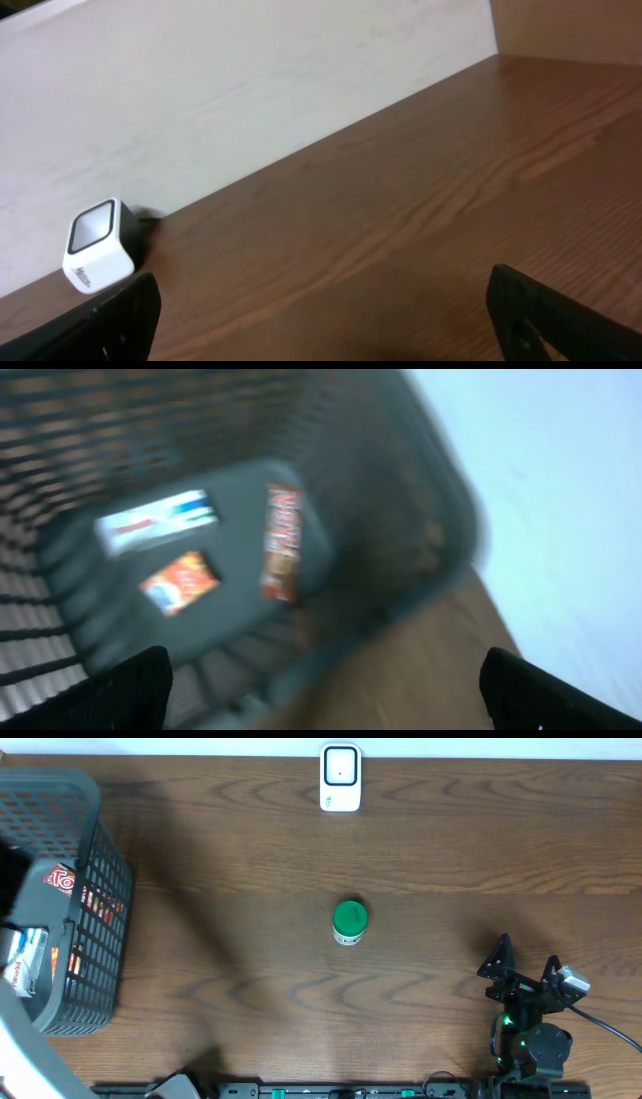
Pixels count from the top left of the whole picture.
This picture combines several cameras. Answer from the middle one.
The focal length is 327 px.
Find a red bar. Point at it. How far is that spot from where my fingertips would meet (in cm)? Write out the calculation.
Where the fingertips would meet: at (319, 665), depth ≈ 9.5 cm
Red bar: at (283, 541), depth ≈ 47.8 cm
Forward = object depth − fingertip depth = 47.8 − 9.5 = 38.3 cm
Right of the fingertips ≈ -5.7 cm
Down from the fingertips ≈ -4.6 cm
Total distance = √(forward² + right² + down²) = √(38.3² + (-5.7)² + (-4.6)²) = 39.0 cm
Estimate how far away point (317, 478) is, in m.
0.491
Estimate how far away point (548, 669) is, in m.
0.626
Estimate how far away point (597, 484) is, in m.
0.466
